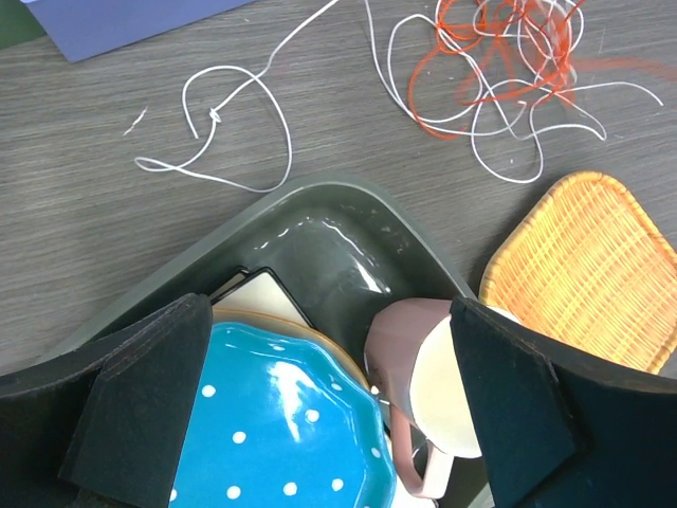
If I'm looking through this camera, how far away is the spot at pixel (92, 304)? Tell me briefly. Roughly 27.7 centimetres.
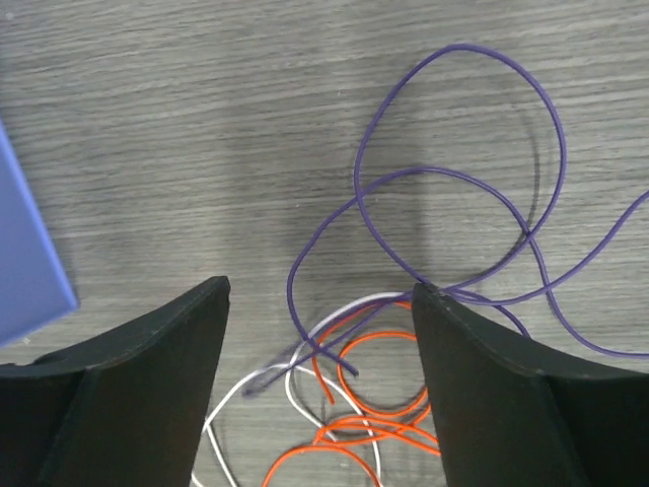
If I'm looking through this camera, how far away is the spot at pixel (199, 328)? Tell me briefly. Roughly 11.1 centimetres.
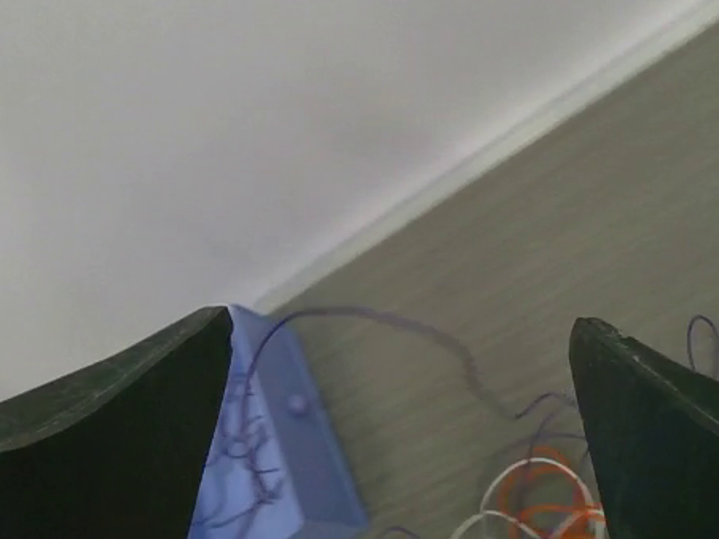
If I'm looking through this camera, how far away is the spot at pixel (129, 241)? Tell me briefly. Roughly 60.5 centimetres.
